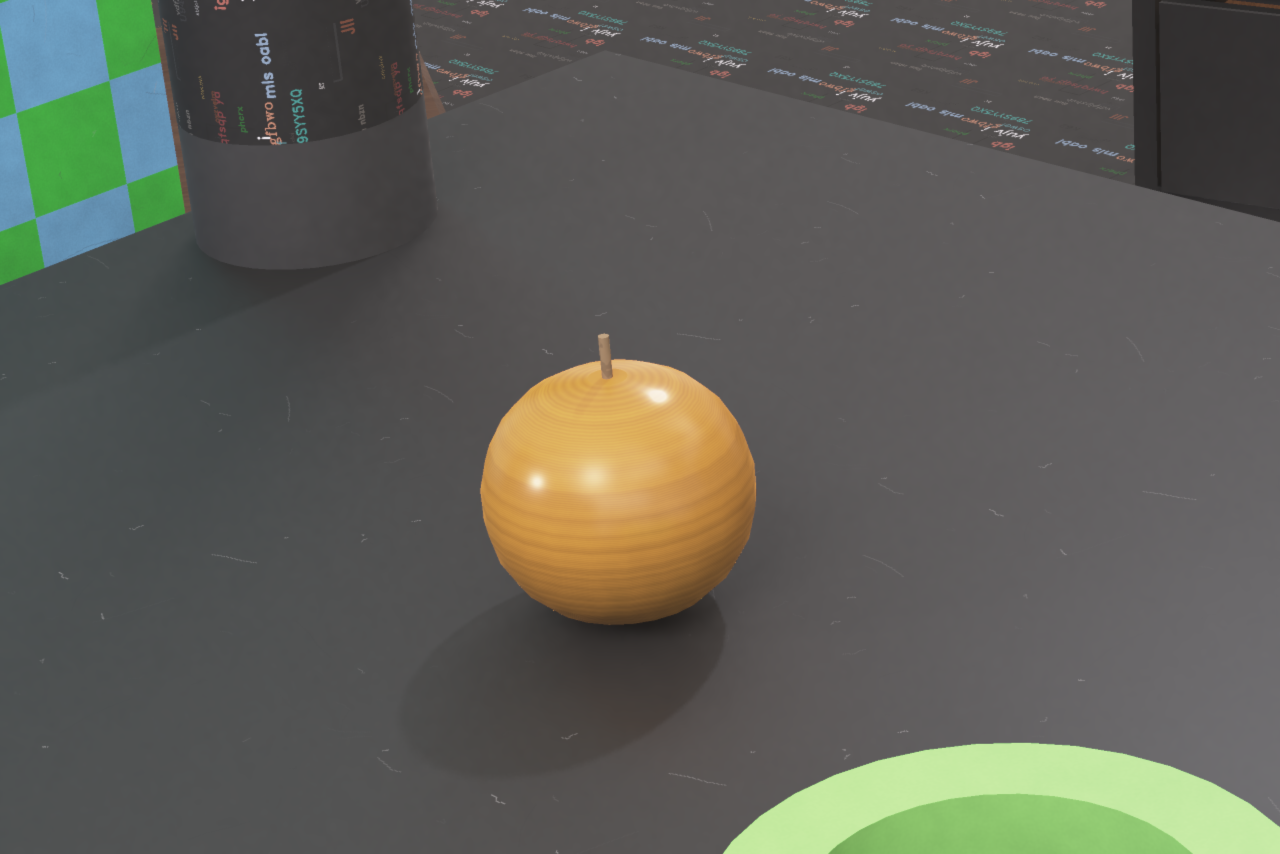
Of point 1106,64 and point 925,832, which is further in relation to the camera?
point 1106,64

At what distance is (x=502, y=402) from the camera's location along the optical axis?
0.822 metres

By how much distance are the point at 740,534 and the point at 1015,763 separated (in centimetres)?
11.7

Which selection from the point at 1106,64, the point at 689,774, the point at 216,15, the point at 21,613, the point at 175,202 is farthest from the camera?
the point at 1106,64

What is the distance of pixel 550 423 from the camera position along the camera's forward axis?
0.682m

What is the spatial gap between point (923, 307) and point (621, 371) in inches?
7.25

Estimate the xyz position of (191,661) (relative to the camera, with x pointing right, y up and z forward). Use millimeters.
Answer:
(-104, -54, 708)

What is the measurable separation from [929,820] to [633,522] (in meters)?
0.117

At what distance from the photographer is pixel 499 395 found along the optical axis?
82.7cm

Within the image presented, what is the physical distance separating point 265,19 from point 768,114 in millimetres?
194

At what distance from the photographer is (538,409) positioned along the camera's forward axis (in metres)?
0.687

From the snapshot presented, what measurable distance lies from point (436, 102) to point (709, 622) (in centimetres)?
135.8

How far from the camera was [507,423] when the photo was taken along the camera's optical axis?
69.4 centimetres

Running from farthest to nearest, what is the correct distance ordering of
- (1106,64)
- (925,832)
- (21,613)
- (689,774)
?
(1106,64) → (21,613) → (689,774) → (925,832)

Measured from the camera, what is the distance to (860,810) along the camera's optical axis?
584 mm

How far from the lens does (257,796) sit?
0.653m

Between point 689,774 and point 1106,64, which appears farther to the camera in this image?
point 1106,64

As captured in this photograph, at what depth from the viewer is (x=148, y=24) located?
1.312 meters

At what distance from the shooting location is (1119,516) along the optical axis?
2.407 feet

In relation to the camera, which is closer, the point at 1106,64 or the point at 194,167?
the point at 194,167

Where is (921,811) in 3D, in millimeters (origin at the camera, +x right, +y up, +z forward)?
(54, -74, 584)

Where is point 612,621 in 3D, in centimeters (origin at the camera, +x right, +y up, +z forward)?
(-0.6, -4.4, 69.3)

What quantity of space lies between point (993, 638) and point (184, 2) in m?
0.344
